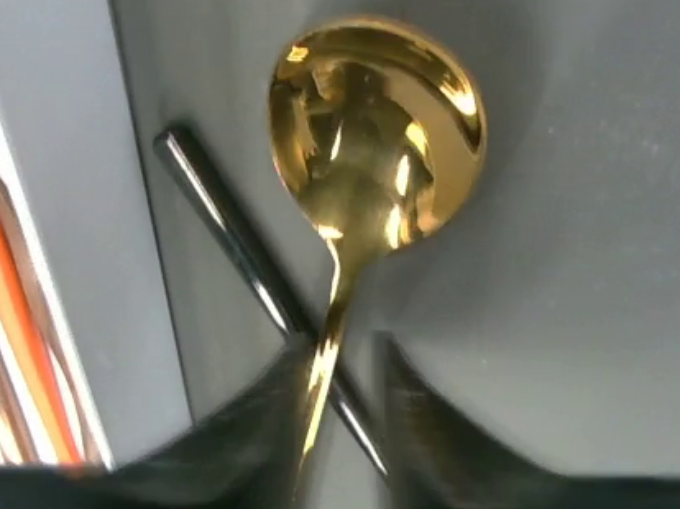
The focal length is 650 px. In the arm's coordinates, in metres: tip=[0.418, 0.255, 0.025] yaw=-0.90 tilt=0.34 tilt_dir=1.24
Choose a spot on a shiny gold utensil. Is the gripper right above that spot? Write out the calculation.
Shiny gold utensil: at (378, 119)
Going straight down, the gripper lands at: (346, 328)
Gap right in the image ~ 0.008 m
Gap up in the image ~ 0.058 m
Image right, in the arm's axes = (cos(yaw), sin(yaw)) = (cos(-0.90), sin(-0.90)) = (0.622, -0.783)
Image up, in the arm's axes = (-sin(yaw), cos(yaw)) = (0.783, 0.622)
Move = gap right * image right + gap up * image up = 0.008 * (0.622, -0.783) + 0.058 * (0.783, 0.622) = (0.050, 0.030) m
Goal = tip + move = (0.418, 0.255) + (0.050, 0.030) = (0.468, 0.285) m
Length of the move = sqrt(0.050**2 + 0.030**2) = 0.058 m
Lined up (within 0.02 m)? 0.058 >= 0.02, so no
